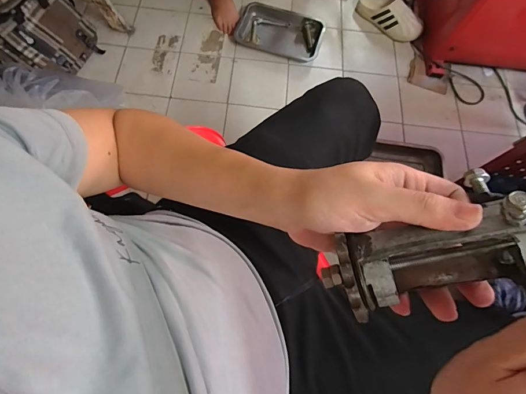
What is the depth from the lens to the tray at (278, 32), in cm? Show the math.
Edge pixels: (237, 21), (320, 44)
Actual size across the line of sight ≈ 32.6 cm
Apparent size = sqrt((320 - 237)^2 + (44 - 21)^2) = 86 px
Focal length ≈ 340 px
Depth = focal length * actual size / apparent size = 340 * 32.6 / 86 = 128.9 cm
